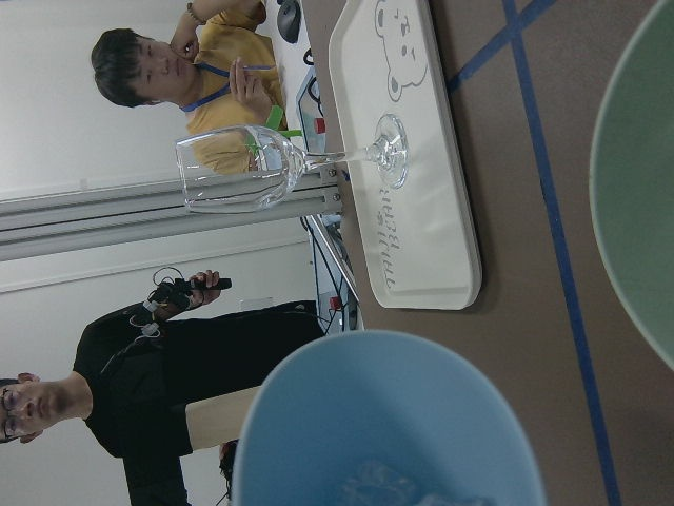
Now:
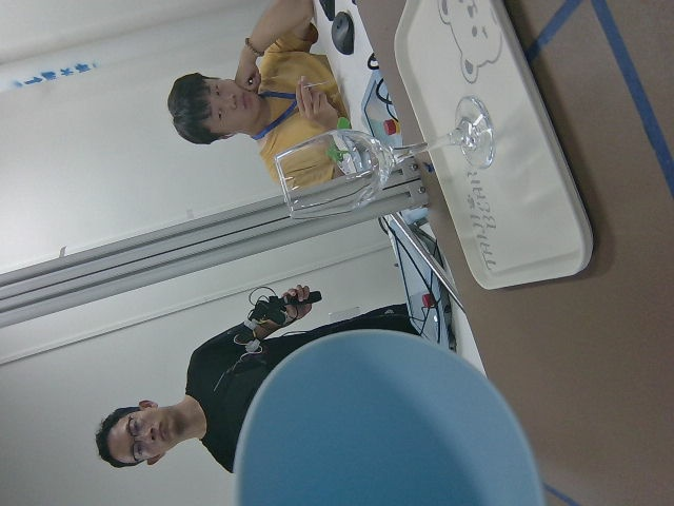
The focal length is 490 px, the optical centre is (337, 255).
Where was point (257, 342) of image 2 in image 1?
[155, 325]
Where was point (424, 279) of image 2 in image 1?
[334, 282]
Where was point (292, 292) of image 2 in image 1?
[200, 276]
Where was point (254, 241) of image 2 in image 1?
[153, 224]
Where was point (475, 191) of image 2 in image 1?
[385, 209]
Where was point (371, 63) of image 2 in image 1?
[307, 58]
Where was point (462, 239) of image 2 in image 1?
[367, 254]
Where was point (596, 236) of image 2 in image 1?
[485, 276]
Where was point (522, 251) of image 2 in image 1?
[420, 276]
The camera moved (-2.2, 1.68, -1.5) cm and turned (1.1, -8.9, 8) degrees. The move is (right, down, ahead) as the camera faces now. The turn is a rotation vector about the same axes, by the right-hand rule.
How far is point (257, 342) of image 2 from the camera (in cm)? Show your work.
Same point in image 1: (155, 325)
Lens distortion: small
Without the rotation = (155, 325) rotated by (-1.1, 8.9, -8) degrees = (248, 350)
Disparity in x = 248 - 257 = -9 px, too small to triangulate
Estimated depth: about 126.1 cm
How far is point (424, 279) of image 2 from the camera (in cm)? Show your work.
Same point in image 1: (334, 282)
Lens distortion: small
Without the rotation = (334, 282) rotated by (-1.1, 8.9, -8) degrees = (415, 287)
Disparity in x = 415 - 424 = -9 px, too small to triangulate
Estimated depth: about 104.0 cm
